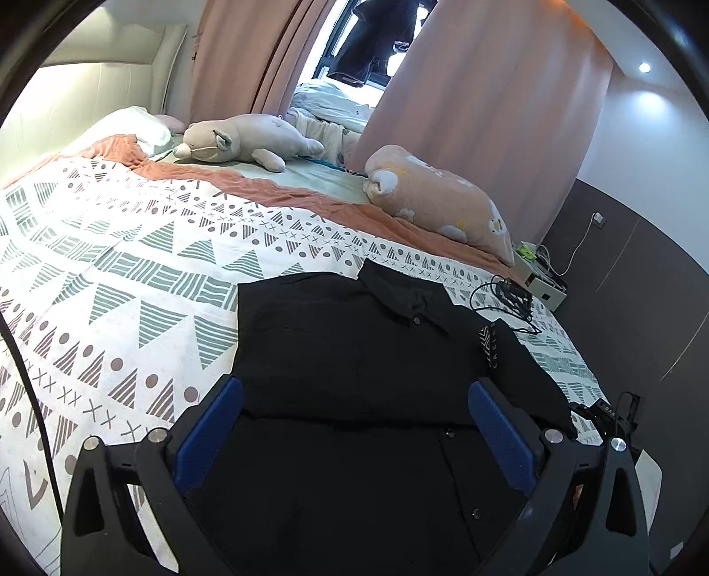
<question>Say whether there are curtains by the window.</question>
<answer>Yes, there are.</answer>
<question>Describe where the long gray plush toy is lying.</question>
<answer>The long gray plush toy is lying on the far side of the bed, near the curtains.</answer>
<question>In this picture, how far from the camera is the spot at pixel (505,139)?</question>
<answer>44.4 in</answer>
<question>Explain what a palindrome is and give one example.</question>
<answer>A palindrome is a word or phrase that reads the same forwards and backwards, such as "level".</answer>
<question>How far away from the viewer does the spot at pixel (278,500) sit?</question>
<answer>6.4 in</answer>
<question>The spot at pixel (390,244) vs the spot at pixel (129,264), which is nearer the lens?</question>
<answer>the spot at pixel (129,264)</answer>
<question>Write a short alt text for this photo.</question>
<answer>A gripper reaches toward a black shirt spread out on a bed with a triangle-patterned cover, with plush toys and pink curtains behind it.</answer>
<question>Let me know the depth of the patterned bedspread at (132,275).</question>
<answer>11.1 in</answer>
